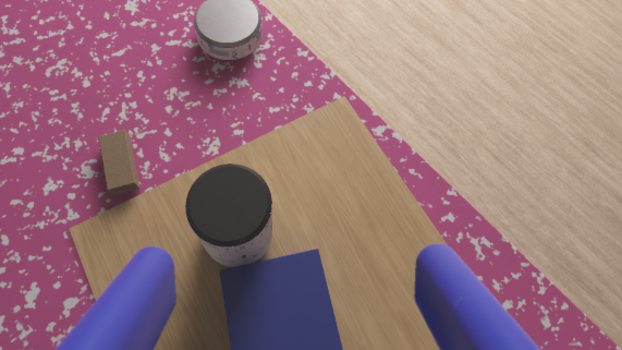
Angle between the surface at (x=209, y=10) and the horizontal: 0 deg
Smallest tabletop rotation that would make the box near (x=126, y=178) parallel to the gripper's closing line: 72 deg
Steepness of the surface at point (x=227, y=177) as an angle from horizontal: 0 deg
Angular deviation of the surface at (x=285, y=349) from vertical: 90 deg
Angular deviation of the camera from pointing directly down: 21 deg
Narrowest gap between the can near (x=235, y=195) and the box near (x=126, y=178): 0.084 m
